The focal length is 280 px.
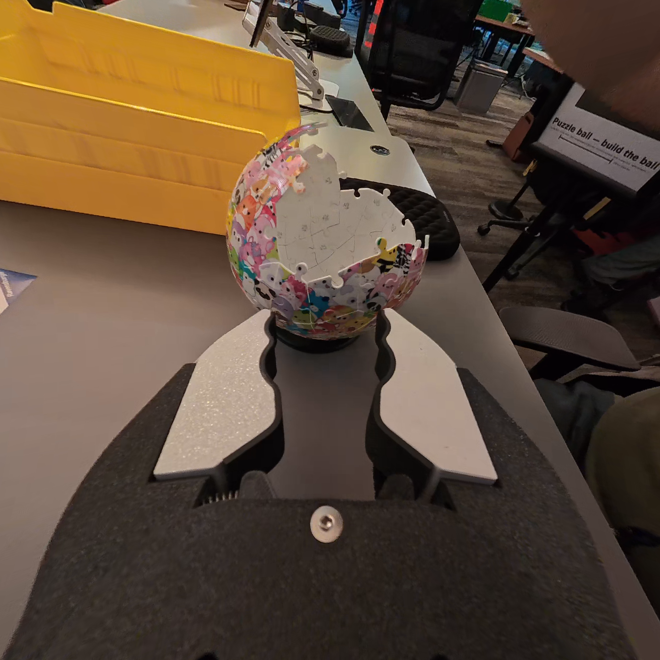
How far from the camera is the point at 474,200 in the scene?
6.575 feet

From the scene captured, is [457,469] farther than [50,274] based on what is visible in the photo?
No

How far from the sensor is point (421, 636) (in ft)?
0.125

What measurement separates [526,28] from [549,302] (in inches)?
135.46

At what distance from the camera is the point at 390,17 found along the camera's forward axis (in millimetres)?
1277

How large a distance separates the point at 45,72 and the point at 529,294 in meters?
1.814

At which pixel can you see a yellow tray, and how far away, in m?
(135, 118), 0.186 m

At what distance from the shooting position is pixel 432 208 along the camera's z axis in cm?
34.8

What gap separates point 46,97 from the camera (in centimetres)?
17.7

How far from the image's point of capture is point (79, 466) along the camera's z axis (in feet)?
0.489

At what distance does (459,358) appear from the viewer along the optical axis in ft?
0.790

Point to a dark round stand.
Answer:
[314,343]

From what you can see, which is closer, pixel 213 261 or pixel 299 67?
pixel 213 261

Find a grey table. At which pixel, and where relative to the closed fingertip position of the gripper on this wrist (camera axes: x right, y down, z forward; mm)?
(107, 321), offset (-160, 2, 57)

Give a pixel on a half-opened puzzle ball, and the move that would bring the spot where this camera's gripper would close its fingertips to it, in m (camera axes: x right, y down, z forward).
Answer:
[323, 250], offset (-0.002, -0.030, -0.009)

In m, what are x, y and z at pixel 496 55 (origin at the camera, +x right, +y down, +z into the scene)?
(2.429, -4.000, 4.031)

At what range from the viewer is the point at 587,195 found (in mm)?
1244

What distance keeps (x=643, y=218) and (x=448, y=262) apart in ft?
5.213

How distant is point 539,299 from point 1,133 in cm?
184.8

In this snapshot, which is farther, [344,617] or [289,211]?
[289,211]

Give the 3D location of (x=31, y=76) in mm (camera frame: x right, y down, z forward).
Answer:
(-316, -269, 294)
